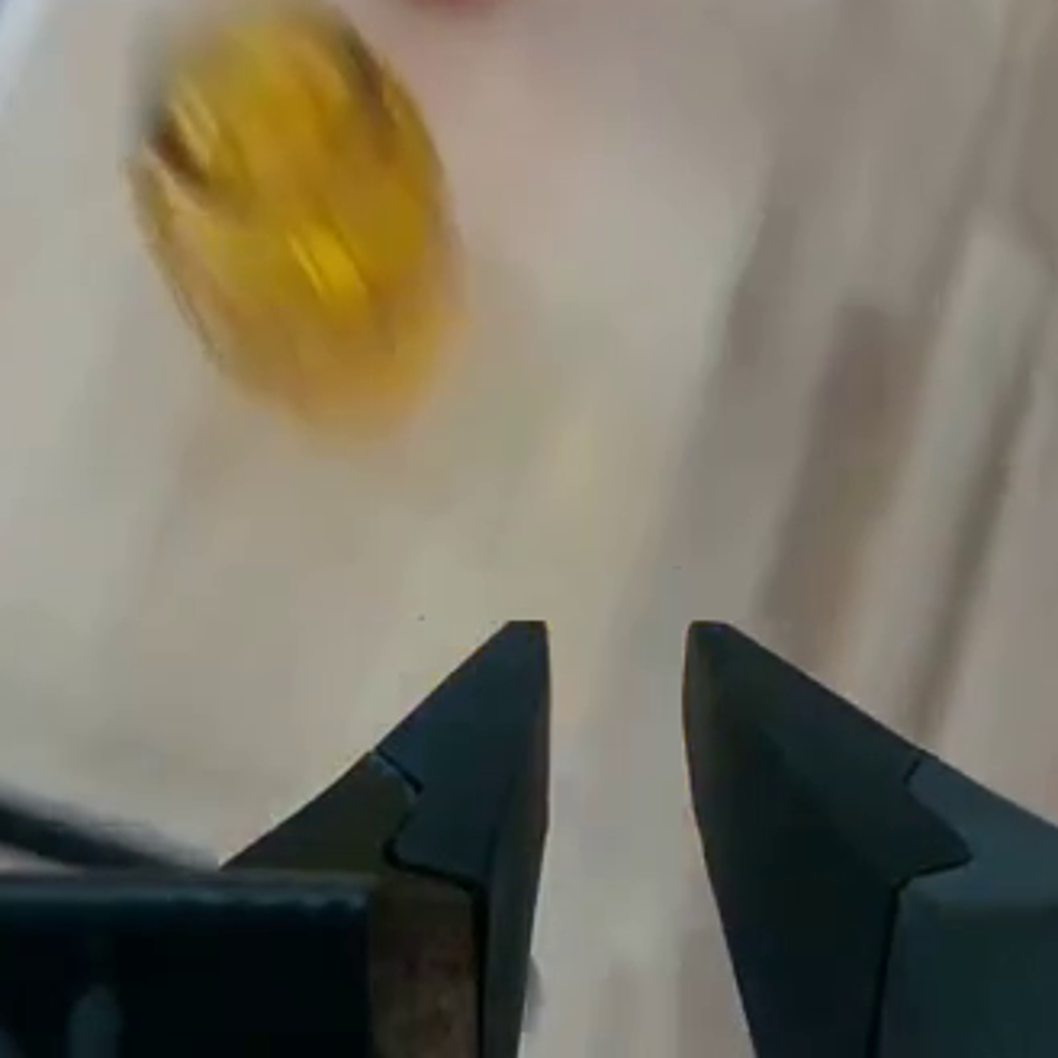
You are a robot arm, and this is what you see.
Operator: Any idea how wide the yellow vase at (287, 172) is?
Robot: Around 5.4 cm across.
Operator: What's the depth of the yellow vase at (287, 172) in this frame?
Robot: Around 17.2 cm.
